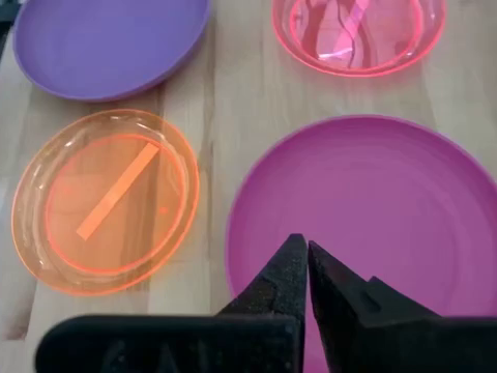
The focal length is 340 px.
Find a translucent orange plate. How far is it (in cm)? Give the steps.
Location: (107, 196)
Edge pixels: (50, 285), (160, 119)
Size in pixels = sqrt((160 - 50)**2 + (285 - 119)**2) = 199 px
Physical size ~ 16.0 cm
Distance from the camera = focal length * physical size / size in pixels = 340 * 16.0 / 199 = 27.3 cm
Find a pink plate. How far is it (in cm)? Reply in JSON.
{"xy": [367, 184], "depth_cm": 25.7}
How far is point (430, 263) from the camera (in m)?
0.233
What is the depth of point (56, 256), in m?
0.267
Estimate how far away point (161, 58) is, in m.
0.320
